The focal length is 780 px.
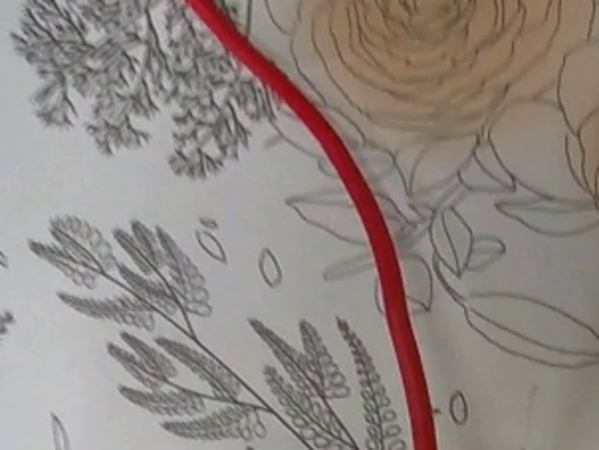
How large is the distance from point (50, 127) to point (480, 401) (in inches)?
3.21

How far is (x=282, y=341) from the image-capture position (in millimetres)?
119

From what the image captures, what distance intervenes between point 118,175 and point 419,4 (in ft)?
0.178

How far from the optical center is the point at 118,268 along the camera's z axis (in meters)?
0.126

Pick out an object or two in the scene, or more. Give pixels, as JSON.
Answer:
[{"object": "red strand", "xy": [375, 230]}]

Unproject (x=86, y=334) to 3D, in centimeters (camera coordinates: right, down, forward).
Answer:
(-3.6, 1.8, 12.8)

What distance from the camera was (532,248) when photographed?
110mm

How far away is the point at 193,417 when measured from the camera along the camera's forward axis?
0.123 meters

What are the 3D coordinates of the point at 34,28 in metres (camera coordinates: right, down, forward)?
(-0.045, -0.033, 0.129)

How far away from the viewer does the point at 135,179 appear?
0.410ft

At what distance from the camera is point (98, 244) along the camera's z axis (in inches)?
5.00

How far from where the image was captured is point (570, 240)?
0.108 m

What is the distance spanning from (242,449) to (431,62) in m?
0.065

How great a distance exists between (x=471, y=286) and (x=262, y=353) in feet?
0.109

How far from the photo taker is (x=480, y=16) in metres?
0.111
